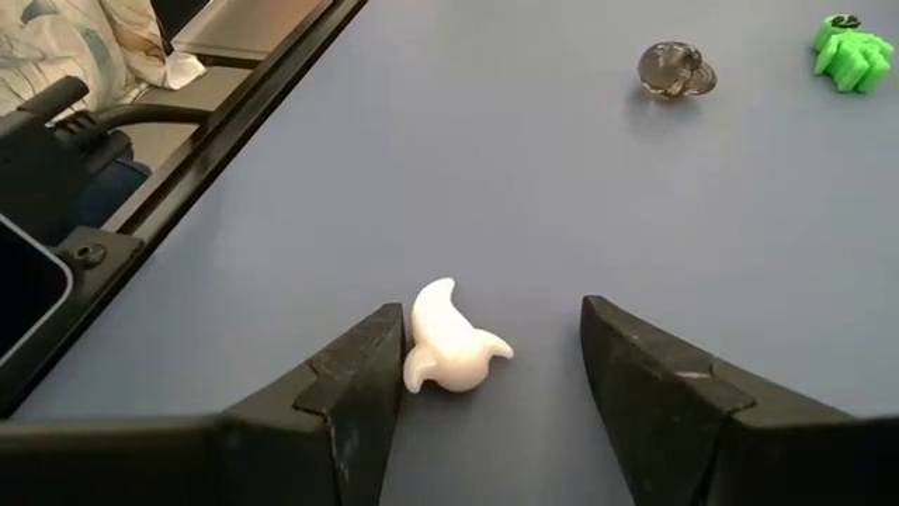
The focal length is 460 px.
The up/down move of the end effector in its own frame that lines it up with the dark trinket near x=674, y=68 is 0.060 m up.
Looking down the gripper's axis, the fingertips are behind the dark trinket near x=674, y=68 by 0.072 m.
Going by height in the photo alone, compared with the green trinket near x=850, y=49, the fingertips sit lower.
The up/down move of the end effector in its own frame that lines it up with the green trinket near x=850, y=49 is 0.066 m up.
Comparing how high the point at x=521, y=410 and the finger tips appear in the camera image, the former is lower.
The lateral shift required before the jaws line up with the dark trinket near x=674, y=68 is 0.068 m to the right.
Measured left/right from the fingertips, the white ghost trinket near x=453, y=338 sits 0.009 m to the left.
